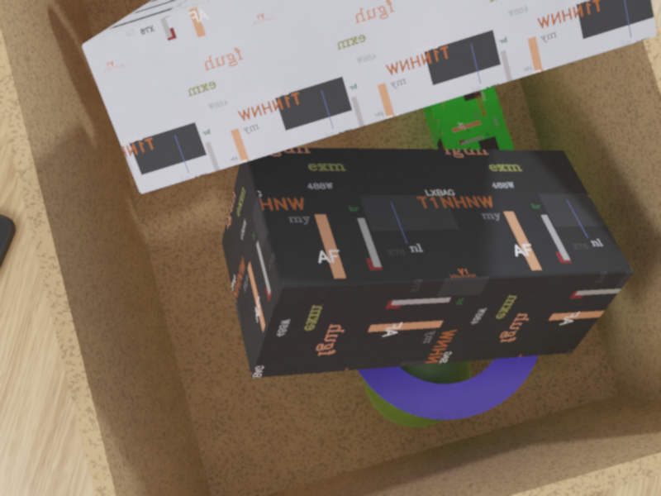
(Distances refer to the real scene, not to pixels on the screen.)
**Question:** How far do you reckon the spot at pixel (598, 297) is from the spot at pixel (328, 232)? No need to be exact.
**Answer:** 6 inches

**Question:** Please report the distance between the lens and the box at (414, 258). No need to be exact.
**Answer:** 16 inches

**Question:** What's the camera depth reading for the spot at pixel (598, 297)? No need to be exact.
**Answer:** 17 inches

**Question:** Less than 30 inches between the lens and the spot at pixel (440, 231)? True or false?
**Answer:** True

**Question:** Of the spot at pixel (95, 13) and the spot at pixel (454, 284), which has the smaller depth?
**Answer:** The spot at pixel (454, 284)

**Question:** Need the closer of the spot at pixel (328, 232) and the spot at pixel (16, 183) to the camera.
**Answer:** The spot at pixel (328, 232)

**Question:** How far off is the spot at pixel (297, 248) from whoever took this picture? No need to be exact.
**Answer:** 15 inches

